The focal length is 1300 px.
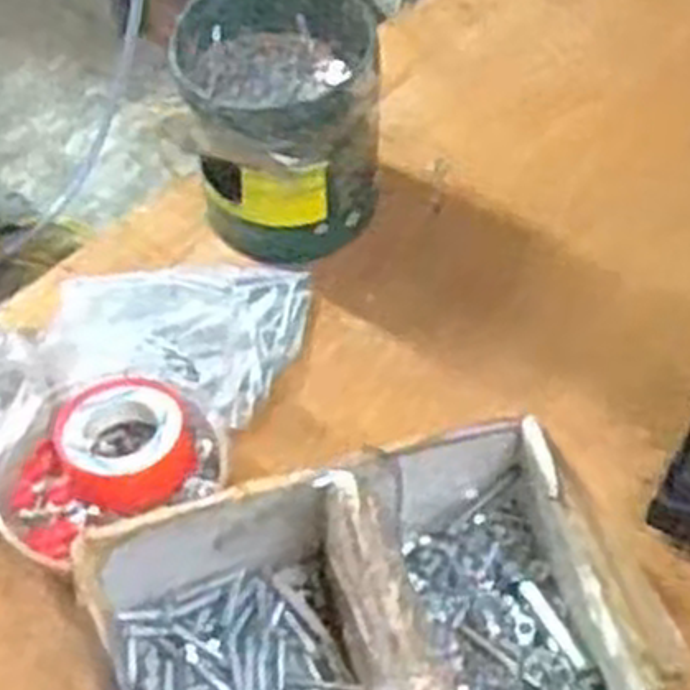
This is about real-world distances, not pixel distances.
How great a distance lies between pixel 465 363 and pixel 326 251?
0.105 metres

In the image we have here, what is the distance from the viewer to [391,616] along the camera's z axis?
530mm

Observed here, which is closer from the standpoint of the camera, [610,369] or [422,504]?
[422,504]

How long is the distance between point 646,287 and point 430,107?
0.631ft

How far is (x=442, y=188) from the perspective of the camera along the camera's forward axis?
0.780 metres

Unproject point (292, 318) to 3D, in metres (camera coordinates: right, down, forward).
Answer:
(-0.029, -0.015, 0.728)

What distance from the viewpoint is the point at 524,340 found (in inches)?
28.81

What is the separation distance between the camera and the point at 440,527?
633 mm

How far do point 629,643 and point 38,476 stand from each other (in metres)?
0.297

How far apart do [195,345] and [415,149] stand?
0.689ft

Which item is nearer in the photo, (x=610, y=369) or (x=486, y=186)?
(x=610, y=369)

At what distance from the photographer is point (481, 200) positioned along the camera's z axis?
0.780 metres

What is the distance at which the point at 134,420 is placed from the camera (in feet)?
2.198

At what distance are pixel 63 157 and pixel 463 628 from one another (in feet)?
4.732

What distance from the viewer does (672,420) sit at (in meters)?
0.689

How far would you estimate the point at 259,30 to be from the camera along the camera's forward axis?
28.94 inches

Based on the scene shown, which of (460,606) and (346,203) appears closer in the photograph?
(460,606)

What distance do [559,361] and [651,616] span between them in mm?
202

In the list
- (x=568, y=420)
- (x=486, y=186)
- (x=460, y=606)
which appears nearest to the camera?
(x=460, y=606)

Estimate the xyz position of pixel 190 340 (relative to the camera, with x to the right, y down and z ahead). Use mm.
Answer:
(-83, -3, 699)

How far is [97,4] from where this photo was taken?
2128mm

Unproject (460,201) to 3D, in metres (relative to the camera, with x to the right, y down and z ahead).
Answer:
(0.069, -0.086, 0.775)

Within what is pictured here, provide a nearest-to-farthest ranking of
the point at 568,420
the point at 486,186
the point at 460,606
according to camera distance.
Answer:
the point at 460,606
the point at 568,420
the point at 486,186
